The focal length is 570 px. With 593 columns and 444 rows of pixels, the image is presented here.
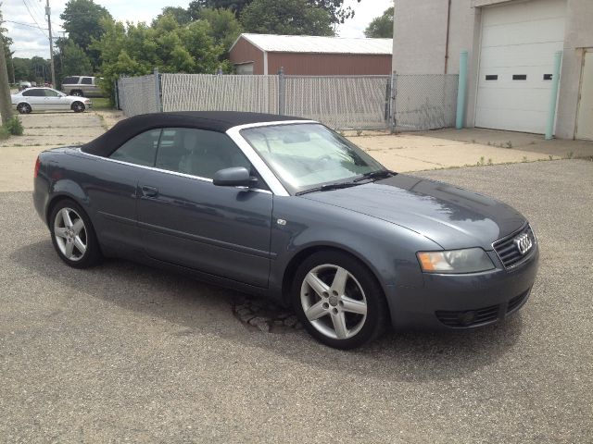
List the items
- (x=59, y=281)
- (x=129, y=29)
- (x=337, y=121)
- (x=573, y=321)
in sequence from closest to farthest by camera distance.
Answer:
(x=573, y=321)
(x=59, y=281)
(x=337, y=121)
(x=129, y=29)

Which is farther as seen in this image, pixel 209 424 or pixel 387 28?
pixel 387 28

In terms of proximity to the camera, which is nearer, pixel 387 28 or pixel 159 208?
pixel 159 208

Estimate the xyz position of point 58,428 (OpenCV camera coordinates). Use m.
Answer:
(-1.15, 1.01, 2.79)

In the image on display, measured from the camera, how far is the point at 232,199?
399 cm

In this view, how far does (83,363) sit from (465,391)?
2.22m

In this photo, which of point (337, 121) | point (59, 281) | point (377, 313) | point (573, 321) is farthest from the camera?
point (337, 121)

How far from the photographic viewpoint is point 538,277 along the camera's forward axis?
16.4 ft

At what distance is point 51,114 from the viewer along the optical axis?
30609 millimetres

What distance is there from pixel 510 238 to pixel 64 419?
2.80m

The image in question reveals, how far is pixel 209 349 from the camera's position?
143 inches

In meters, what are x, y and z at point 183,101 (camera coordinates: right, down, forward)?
(-3.48, -3.73, 17.70)

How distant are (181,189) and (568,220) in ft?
16.6

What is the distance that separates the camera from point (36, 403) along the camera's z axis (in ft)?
9.83

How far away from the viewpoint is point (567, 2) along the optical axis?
15.5 meters

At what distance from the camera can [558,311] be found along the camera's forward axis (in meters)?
4.26

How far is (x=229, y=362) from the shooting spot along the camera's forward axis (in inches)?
137

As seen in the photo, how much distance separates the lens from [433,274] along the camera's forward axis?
3287 millimetres

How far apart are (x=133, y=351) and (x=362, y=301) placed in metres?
1.46

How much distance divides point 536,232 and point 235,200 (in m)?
4.01

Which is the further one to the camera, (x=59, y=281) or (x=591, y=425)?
(x=59, y=281)

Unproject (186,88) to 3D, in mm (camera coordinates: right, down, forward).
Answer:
(-3374, -4115, 17625)

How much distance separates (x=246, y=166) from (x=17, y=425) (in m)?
2.14
